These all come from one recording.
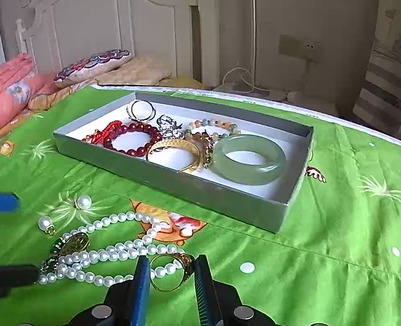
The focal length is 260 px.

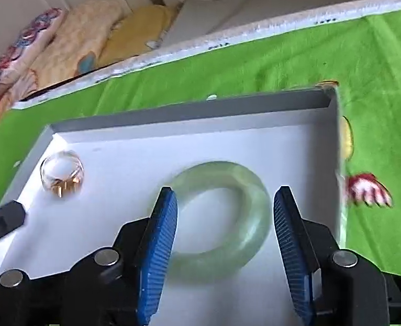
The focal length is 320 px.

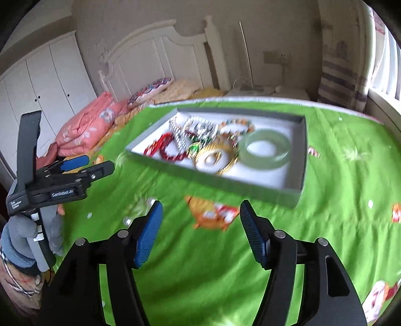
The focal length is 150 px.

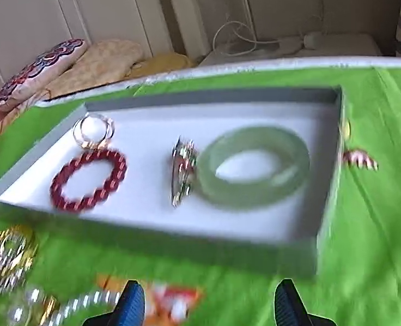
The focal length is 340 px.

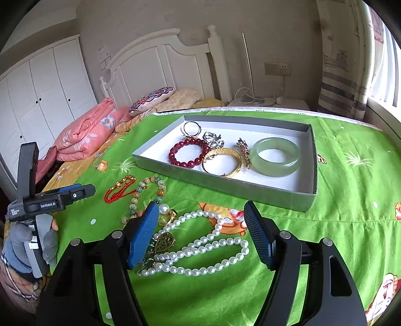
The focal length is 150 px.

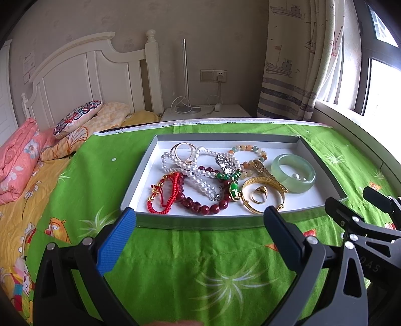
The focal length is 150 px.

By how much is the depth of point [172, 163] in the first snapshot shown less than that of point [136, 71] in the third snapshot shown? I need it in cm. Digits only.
88.5

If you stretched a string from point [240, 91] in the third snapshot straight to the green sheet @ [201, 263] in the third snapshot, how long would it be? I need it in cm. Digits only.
95.3

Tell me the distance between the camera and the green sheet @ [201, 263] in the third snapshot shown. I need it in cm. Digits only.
12.7

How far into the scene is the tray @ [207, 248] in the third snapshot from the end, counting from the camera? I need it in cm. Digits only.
16.9

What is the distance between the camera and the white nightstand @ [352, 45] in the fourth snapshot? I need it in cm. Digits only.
82.6

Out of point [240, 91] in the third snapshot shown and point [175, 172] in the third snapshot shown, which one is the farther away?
point [240, 91] in the third snapshot shown

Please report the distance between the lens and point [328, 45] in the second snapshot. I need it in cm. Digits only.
25.5

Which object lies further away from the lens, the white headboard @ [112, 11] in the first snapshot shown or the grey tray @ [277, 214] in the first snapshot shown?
white headboard

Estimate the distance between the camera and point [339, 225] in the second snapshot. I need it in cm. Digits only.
13.5

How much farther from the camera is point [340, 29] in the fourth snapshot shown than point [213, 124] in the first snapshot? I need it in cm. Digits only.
57.1

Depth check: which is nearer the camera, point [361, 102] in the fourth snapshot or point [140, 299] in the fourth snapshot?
point [140, 299] in the fourth snapshot

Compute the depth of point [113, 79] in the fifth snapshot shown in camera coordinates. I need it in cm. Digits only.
132.6

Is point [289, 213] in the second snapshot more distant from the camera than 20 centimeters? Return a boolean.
false

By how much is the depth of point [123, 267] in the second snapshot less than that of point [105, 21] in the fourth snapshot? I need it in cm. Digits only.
103.5

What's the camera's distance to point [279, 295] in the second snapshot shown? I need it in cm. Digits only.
15.4

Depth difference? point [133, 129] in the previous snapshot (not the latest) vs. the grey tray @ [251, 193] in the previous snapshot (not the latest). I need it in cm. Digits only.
29.7

